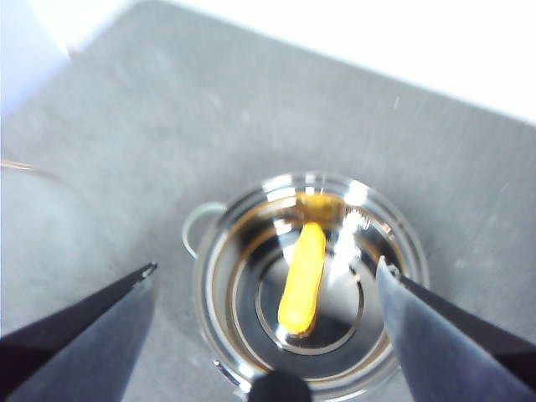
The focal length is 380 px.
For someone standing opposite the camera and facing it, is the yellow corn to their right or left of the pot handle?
left
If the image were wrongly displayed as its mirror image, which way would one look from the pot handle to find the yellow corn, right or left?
left
